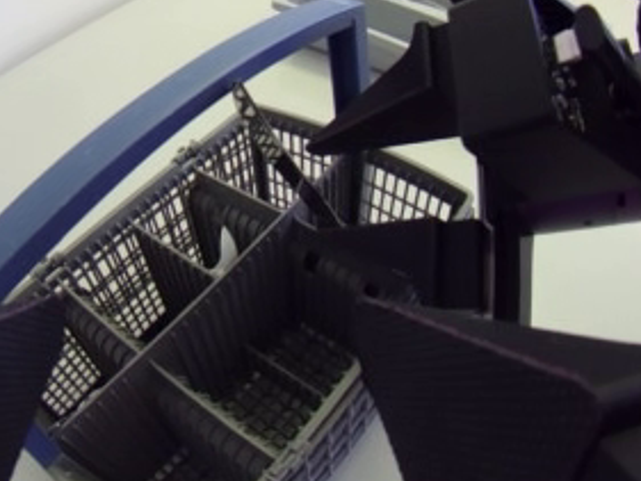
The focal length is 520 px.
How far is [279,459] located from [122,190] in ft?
1.071

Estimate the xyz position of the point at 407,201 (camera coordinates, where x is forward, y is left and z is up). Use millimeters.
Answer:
(292, -50, 21)

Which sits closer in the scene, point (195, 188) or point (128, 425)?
point (128, 425)

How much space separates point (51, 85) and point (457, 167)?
0.475 meters

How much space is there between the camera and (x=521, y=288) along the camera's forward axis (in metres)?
0.164

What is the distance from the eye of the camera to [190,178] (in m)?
0.288

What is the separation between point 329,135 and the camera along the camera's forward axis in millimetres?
226

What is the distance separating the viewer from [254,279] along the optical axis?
0.248m

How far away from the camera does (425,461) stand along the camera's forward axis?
8.6 cm

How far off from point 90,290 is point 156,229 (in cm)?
5.2

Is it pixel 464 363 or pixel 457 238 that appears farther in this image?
pixel 457 238

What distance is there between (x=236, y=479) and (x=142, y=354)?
81 mm

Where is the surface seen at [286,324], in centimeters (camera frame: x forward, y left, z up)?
(30.4, 1.9, -5.0)

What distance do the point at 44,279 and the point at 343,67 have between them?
178mm

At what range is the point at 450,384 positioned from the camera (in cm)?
7.7

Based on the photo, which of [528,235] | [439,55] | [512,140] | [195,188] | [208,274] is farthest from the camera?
[195,188]

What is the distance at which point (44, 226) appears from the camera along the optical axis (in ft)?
0.399

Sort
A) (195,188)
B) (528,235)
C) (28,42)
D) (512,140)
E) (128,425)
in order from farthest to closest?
(28,42) > (195,188) > (128,425) > (528,235) > (512,140)

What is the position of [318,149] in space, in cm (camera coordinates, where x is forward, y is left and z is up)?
(23.4, 0.1, 4.1)

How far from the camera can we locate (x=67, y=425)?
0.177 meters

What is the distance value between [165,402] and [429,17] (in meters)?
0.480

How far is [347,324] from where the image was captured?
28.3 cm

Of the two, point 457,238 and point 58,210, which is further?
point 457,238
